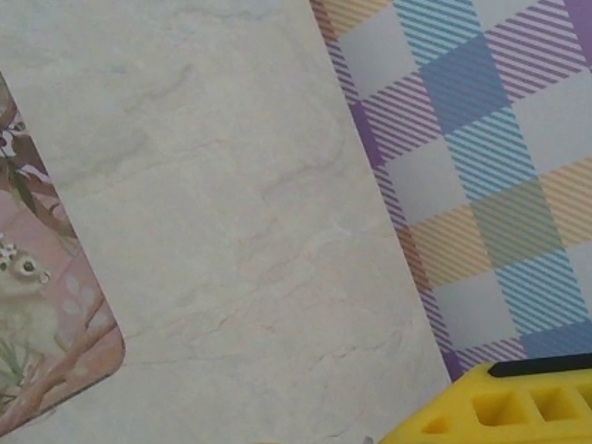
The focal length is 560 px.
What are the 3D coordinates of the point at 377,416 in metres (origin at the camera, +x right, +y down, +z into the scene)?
(0.080, 0.188, 0.522)

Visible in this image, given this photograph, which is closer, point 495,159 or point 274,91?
point 274,91

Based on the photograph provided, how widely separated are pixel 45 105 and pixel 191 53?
15.9 cm

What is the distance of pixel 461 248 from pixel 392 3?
0.314 meters

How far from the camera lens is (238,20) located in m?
0.568

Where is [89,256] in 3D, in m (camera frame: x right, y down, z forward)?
(-0.130, 0.022, 0.362)

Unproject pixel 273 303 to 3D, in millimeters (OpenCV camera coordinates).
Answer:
(-19, 69, 470)

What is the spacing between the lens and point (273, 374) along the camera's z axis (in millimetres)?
442

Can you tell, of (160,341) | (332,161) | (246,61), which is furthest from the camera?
(332,161)

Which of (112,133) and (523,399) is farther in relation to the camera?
(112,133)

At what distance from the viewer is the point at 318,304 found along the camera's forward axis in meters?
0.513

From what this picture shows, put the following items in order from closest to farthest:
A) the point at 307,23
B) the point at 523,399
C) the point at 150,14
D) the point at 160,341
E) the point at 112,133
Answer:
the point at 523,399 < the point at 160,341 < the point at 112,133 < the point at 150,14 < the point at 307,23

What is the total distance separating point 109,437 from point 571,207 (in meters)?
0.520

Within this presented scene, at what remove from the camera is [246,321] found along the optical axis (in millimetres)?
441

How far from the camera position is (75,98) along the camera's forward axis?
1.300 feet

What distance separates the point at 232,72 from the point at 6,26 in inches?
7.94

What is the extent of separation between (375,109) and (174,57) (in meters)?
0.319

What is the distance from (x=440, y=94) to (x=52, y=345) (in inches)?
21.88

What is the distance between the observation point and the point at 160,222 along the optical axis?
0.412m

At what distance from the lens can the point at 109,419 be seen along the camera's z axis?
33.3 centimetres

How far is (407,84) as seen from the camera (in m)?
0.696

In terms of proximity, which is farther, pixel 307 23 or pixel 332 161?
pixel 307 23

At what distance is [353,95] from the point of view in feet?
2.433
